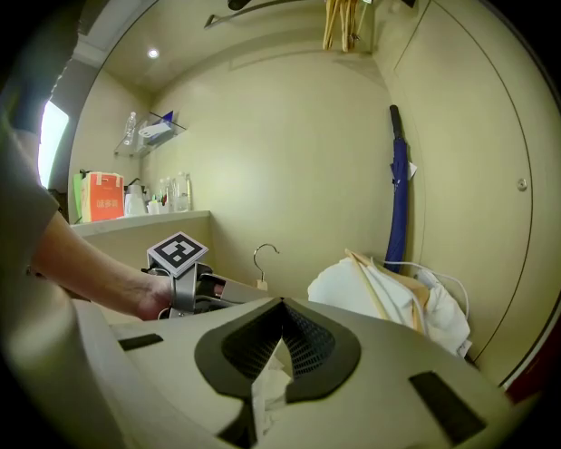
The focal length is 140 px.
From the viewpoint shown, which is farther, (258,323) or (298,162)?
(298,162)

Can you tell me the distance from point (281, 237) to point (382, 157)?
53.2cm

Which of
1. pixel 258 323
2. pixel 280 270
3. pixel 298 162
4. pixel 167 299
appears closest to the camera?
pixel 258 323

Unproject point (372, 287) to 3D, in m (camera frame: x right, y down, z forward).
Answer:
(0.205, 0.138, 0.253)

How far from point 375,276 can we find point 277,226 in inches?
15.70

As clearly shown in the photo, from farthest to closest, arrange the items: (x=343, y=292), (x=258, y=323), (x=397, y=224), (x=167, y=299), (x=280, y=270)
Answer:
(x=280, y=270) → (x=397, y=224) → (x=343, y=292) → (x=167, y=299) → (x=258, y=323)

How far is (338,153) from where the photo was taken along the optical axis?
483mm

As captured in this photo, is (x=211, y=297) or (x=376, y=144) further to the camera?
(x=376, y=144)

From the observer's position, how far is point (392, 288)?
22.3cm

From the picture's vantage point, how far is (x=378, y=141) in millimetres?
437

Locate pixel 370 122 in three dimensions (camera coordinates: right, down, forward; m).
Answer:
(0.368, -0.424, 0.432)

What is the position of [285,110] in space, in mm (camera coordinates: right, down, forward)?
(21, -500, 503)

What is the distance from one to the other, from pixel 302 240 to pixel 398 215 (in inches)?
14.92

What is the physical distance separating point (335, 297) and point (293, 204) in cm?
36.9

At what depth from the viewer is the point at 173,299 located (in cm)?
12.0

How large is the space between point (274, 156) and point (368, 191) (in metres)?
0.406

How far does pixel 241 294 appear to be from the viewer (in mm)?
165

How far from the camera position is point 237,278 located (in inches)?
25.92

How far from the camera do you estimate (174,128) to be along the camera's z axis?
0.580 meters

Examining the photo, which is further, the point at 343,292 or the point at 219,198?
the point at 219,198

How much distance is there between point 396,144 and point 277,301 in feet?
2.135

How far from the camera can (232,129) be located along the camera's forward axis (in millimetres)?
566

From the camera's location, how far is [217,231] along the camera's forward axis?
0.651 m
